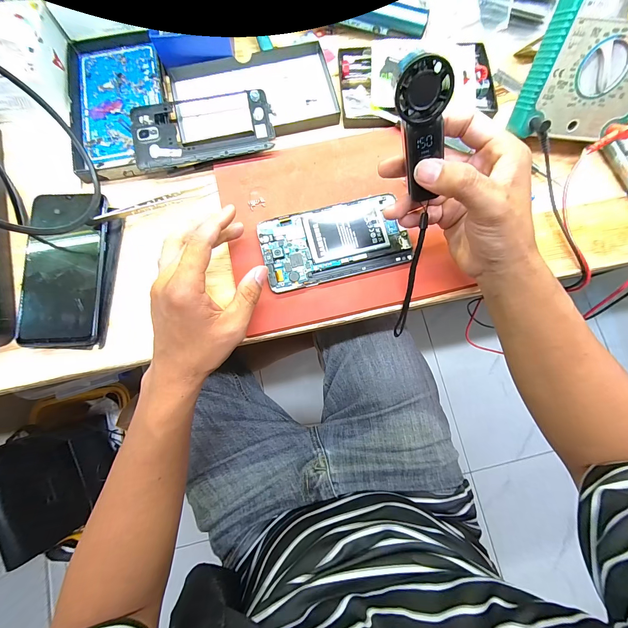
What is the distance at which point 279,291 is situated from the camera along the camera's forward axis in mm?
284

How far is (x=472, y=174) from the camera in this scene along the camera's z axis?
0.19m

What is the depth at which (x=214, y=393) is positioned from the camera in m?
0.46

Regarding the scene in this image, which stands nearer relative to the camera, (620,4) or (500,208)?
(500,208)

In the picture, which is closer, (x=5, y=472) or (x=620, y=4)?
(x=620, y=4)

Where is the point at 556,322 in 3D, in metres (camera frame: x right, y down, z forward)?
(0.197, 0.007, 0.234)

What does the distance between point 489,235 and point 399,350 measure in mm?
229

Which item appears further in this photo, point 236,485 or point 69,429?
point 69,429

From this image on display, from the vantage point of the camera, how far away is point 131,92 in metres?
0.33

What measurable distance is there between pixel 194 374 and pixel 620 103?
483 millimetres

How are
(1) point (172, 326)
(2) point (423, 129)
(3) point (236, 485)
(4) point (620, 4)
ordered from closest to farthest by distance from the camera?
1. (2) point (423, 129)
2. (1) point (172, 326)
3. (4) point (620, 4)
4. (3) point (236, 485)

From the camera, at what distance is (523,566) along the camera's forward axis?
0.87 m

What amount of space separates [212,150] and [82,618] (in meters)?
0.43

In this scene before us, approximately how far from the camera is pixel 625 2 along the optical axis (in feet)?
0.81

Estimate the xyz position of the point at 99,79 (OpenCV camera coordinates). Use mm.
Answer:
(-249, -272, 336)

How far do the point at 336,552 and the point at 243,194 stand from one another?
370mm

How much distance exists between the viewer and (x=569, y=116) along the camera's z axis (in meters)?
0.30

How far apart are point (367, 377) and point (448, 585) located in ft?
0.72

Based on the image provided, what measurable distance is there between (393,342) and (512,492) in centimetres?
90.9

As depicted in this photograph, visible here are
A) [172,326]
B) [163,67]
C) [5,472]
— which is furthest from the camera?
[5,472]

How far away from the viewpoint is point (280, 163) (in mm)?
315

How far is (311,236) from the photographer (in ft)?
0.95

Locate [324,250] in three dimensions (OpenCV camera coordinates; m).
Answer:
(0.010, -0.063, 0.287)
